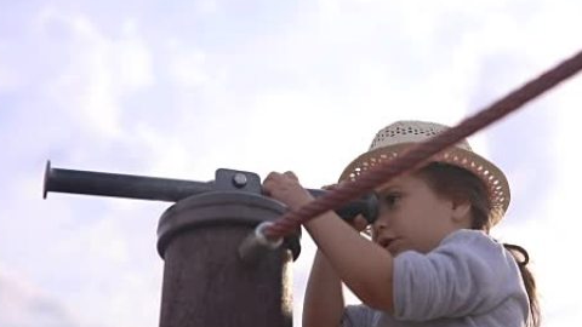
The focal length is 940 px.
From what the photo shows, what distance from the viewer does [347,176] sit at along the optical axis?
8.17 ft

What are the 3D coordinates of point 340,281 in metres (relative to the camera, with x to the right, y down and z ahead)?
(0.12, 0.29, 2.29)

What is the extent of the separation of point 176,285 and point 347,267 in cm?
40

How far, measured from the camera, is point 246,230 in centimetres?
158

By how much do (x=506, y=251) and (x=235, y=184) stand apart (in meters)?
0.77

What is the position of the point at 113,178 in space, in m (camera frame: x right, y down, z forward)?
(-0.31, 0.03, 1.68)

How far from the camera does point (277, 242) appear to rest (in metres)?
1.53

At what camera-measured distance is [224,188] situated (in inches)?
66.1

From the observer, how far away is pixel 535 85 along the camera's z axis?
116cm

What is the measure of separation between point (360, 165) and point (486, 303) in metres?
0.60

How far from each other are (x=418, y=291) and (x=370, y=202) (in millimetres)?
203

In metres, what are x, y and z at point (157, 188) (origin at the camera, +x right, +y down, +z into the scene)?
(-0.24, 0.04, 1.69)

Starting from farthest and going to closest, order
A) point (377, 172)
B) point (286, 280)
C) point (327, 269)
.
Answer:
point (327, 269)
point (286, 280)
point (377, 172)

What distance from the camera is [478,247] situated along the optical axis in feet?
6.72

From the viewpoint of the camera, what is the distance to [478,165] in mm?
2467

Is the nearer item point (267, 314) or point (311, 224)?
point (267, 314)

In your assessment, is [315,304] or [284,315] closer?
[284,315]

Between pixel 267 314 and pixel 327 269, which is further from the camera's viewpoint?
pixel 327 269

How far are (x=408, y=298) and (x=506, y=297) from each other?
1.05ft

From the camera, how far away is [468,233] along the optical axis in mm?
2117

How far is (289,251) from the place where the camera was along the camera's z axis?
1.66 m

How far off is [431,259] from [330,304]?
430 millimetres

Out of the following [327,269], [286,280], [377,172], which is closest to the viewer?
[377,172]
